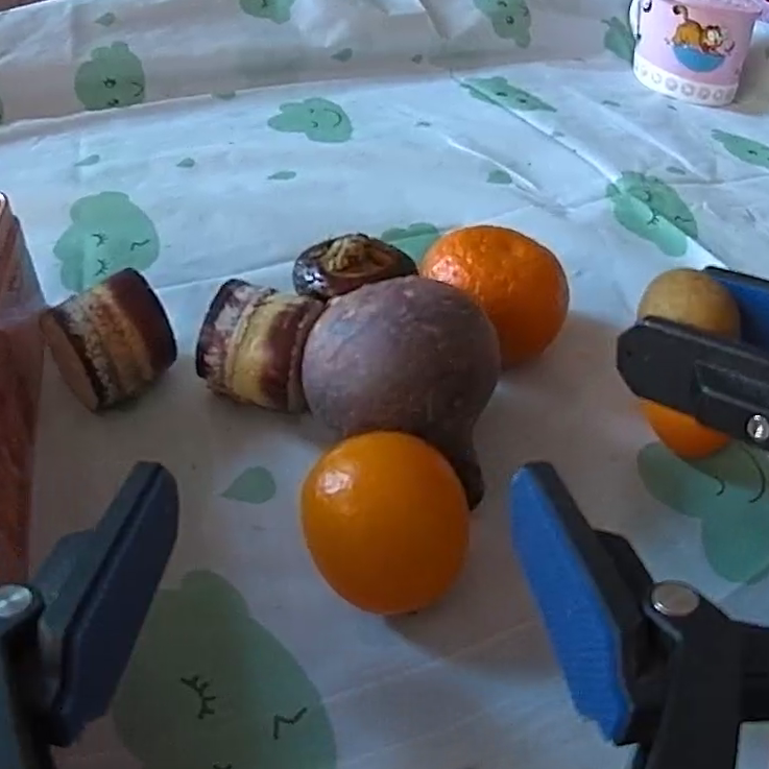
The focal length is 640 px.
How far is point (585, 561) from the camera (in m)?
0.082
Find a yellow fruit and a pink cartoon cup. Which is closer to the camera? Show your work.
Yellow fruit: pixel (387, 518), depth ≈ 11.7 cm
Pink cartoon cup: pixel (694, 28), depth ≈ 36.1 cm
Compare the depths: 11.7 < 36.1
Closer to the camera: yellow fruit
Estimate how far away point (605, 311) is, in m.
0.211
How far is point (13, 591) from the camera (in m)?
0.072
